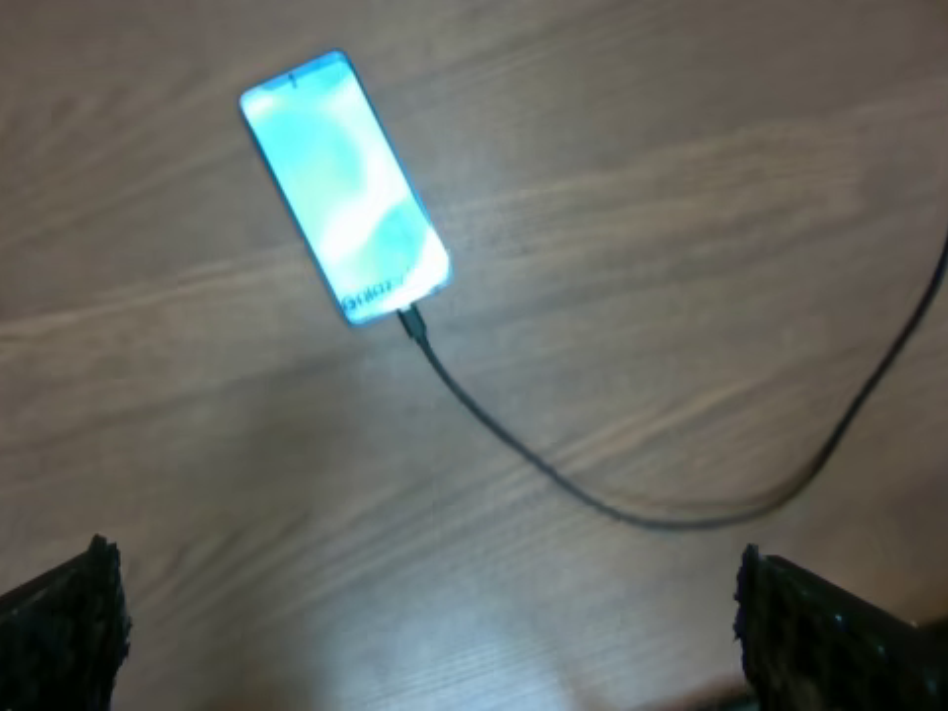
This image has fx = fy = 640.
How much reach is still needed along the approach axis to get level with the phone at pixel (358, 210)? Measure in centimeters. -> approximately 32.9 cm
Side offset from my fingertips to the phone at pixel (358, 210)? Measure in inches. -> left 1.8 in
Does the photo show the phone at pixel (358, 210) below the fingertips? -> no
